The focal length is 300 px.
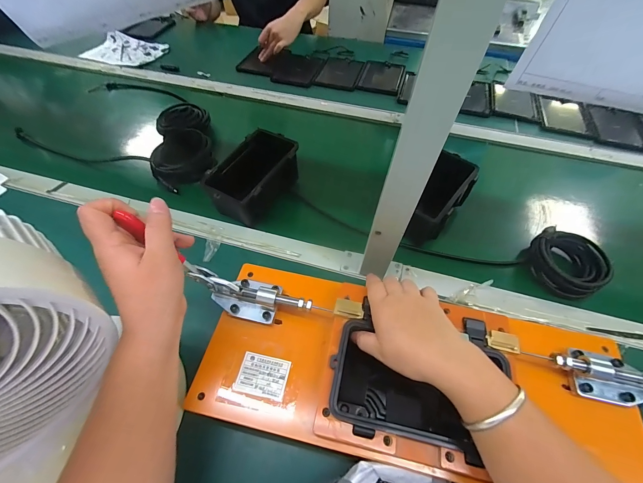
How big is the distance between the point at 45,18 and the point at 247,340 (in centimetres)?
44.0

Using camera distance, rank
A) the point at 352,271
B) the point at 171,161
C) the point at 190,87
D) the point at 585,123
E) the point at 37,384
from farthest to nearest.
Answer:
the point at 190,87
the point at 585,123
the point at 171,161
the point at 352,271
the point at 37,384

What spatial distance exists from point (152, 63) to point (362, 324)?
1048 mm

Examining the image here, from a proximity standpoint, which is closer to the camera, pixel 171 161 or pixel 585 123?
pixel 171 161

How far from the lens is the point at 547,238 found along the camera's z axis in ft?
1.612

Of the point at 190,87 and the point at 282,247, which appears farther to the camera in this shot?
the point at 190,87

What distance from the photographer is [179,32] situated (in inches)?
45.01

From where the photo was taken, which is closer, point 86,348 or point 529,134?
point 86,348

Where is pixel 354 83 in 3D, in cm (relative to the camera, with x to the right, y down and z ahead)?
(9.1, -43.6, 82.5)

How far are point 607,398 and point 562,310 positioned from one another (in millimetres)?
160

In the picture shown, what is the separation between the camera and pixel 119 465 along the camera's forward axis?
23.7 cm

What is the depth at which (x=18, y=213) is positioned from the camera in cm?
60.5

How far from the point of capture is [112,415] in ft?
0.783

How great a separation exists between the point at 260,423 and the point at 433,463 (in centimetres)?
16.9

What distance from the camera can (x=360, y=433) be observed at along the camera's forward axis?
27.7 cm

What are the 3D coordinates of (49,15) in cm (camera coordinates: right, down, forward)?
(-31.1, -25.8, 34.1)

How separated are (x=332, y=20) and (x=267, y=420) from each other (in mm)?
1168

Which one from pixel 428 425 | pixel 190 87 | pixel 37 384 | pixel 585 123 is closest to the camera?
pixel 37 384

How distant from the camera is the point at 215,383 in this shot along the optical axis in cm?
32.3

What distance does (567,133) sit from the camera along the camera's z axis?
70.0 cm

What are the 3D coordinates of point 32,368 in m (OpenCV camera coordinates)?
(-0.212, 0.094, 0.220)

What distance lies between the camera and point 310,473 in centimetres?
33.9

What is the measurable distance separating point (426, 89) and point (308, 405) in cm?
31.6
